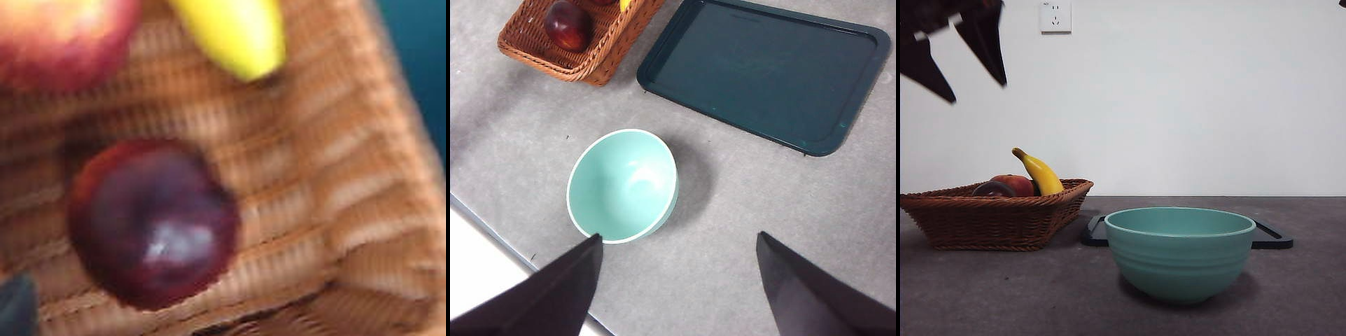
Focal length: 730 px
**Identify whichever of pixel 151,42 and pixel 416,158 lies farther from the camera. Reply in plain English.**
That's pixel 151,42.

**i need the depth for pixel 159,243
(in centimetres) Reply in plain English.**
It's 24.5 cm away.

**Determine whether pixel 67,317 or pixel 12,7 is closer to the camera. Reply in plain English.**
Pixel 12,7 is nearer the lens.

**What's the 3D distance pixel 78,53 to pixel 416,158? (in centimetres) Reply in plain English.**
They're about 12.9 cm apart.

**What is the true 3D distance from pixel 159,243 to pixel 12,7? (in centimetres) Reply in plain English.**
My estimate is 9.4 cm.

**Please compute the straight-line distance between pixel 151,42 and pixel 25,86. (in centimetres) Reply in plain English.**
I'd say 7.2 cm.

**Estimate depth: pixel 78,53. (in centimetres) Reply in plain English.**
Around 26.0 cm.

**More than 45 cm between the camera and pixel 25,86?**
no

